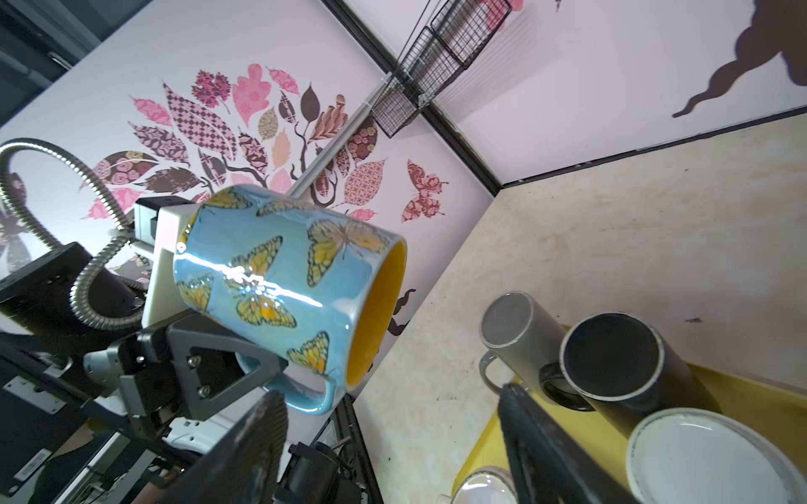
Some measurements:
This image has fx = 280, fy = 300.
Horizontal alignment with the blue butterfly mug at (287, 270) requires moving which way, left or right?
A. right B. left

B

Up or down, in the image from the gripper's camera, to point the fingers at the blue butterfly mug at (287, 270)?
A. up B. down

A

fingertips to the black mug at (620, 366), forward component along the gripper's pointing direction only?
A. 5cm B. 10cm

B

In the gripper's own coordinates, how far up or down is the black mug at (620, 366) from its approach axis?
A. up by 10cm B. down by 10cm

B

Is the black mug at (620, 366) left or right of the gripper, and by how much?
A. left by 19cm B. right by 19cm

B

